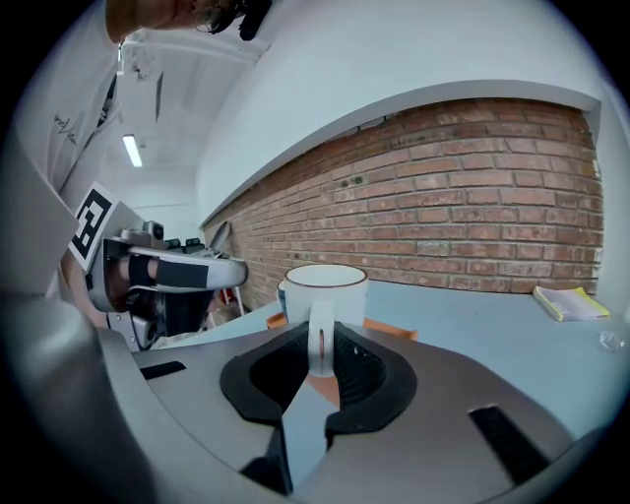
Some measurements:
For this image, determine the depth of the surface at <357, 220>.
62.7cm

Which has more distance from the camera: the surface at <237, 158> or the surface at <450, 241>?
The surface at <237, 158>

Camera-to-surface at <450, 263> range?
41.6cm

